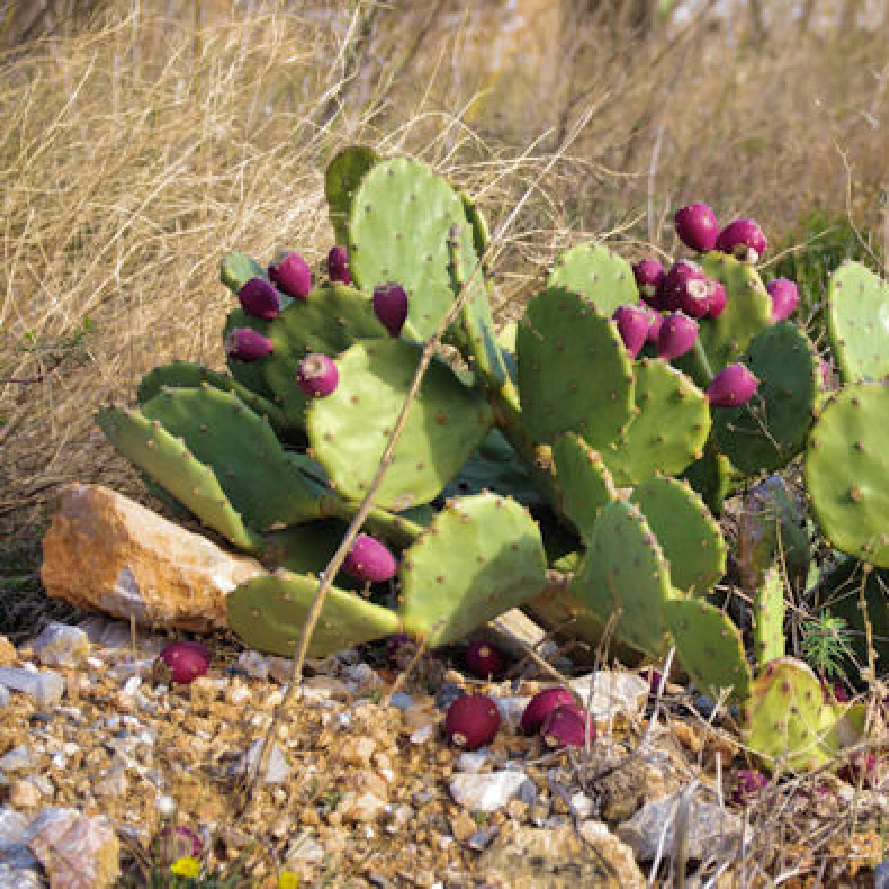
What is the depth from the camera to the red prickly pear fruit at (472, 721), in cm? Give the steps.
Edge pixels: (471, 692), (471, 751)
Real size parallel to the image plane ≈ 3.8 cm
Size in pixels = 751 - 692 = 59 px
Focal length ≈ 3410 px
Depth = focal length · real size / size in pixels = 3410 · 3.8 / 59 = 219.6 cm
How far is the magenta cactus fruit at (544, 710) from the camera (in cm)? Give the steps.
Edge pixels: (522, 731), (572, 691)
Real size parallel to the image plane ≈ 4.1 cm
Size in pixels = √((572 - 522)² + (731 - 691)²) = 64 px
Depth = focal length · real size / size in pixels = 3410 · 4.1 / 64 = 218.5 cm
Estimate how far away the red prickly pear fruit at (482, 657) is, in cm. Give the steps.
Edge pixels: (464, 660), (504, 660)
Real size parallel to the image plane ≈ 2.7 cm
Size in pixels = 504 - 464 = 40 px
Depth = focal length · real size / size in pixels = 3410 · 2.7 / 40 = 230.2 cm
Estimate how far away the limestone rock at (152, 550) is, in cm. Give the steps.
Edge pixels: (41, 538), (227, 622)
Real size parallel to the image plane ≈ 13.7 cm
Size in pixels = √((227 - 41)² + (622 - 538)²) = 204 px
Depth = focal length · real size / size in pixels = 3410 · 13.7 / 204 = 229.0 cm
